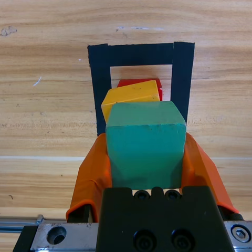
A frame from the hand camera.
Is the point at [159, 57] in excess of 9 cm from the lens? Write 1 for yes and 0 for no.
1
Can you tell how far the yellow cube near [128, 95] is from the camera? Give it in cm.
~16 cm
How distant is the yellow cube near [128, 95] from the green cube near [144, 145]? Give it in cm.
~6 cm
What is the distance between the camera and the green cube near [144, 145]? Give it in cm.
~11 cm
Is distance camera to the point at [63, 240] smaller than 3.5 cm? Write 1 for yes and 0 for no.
0
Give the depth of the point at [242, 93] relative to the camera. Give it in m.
~0.21 m
